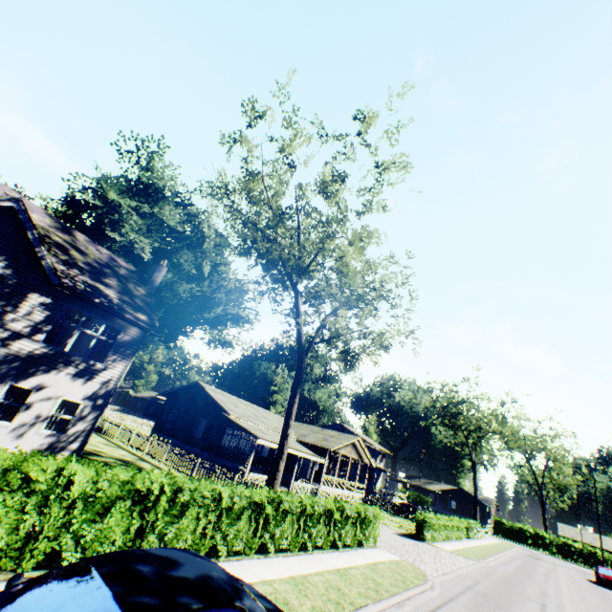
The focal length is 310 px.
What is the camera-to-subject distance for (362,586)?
9.86 m

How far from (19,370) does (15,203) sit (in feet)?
22.9

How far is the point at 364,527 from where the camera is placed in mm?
15344

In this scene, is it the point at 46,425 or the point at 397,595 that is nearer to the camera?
the point at 397,595

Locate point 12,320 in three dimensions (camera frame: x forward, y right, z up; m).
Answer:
(12.80, -12.26, -0.62)

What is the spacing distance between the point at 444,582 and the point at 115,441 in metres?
24.2

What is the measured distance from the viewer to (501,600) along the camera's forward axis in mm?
13844

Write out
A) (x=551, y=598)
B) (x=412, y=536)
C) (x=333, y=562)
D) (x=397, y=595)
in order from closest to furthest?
(x=397, y=595) → (x=333, y=562) → (x=551, y=598) → (x=412, y=536)

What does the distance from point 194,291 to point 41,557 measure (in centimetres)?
4520

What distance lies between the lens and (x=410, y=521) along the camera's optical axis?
3469 centimetres

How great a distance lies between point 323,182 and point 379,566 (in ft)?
58.5

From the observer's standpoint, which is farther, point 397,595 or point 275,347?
point 275,347

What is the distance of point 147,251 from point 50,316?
89.6 feet

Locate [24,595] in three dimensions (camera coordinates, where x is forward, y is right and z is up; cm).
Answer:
(301, -277, -285)

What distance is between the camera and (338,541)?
13.3 metres

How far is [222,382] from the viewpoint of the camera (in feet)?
226

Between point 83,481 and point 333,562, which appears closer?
point 83,481

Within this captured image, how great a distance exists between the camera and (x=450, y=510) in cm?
7312

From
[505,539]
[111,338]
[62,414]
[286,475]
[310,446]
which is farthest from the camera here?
[505,539]

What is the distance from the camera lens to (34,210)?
667 inches

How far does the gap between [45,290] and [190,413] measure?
1971cm

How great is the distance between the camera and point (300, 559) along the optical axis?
34.6ft

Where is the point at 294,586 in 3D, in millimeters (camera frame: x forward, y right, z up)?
(8266, -323, -7581)
